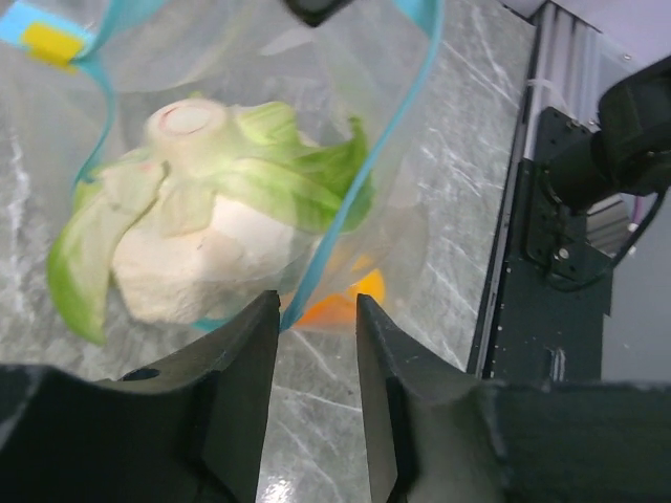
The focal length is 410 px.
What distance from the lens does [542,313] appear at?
0.377 metres

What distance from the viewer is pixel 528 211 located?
0.406 metres

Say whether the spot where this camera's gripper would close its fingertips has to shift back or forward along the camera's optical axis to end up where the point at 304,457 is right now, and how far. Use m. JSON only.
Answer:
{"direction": "forward", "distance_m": 0.129}

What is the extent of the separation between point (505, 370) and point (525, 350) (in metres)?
0.029

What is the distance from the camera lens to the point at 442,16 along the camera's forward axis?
0.468 meters

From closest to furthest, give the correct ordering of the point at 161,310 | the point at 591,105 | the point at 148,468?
the point at 148,468 < the point at 161,310 < the point at 591,105

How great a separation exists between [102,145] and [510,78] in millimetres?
434

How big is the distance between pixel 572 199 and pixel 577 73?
0.723 feet

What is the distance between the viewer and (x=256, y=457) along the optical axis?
11.0cm

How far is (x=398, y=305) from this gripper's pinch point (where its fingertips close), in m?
0.198

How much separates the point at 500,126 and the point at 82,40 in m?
0.415

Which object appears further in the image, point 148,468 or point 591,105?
point 591,105

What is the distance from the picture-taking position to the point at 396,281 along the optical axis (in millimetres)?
343

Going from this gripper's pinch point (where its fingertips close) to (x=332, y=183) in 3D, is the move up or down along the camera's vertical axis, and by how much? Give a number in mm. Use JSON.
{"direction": "up", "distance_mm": 45}

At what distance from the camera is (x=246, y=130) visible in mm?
165

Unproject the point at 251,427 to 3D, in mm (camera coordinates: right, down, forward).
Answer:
(-21, 43, 102)

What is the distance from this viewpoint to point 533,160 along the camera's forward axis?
0.432 meters

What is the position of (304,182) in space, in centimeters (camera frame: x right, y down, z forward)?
(-1.1, -2.7, 15.7)

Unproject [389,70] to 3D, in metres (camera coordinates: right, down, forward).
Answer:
(0.056, -0.186, 0.414)

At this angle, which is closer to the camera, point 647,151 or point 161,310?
point 161,310

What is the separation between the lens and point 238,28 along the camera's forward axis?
0.368m

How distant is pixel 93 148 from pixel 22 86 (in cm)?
6.7

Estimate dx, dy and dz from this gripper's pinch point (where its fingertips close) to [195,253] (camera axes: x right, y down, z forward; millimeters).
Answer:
(-45, -18, 1)

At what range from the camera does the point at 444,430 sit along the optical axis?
4.4cm

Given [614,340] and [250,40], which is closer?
[250,40]

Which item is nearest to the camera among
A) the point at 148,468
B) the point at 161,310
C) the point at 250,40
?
the point at 148,468

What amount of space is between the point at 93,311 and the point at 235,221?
0.068m
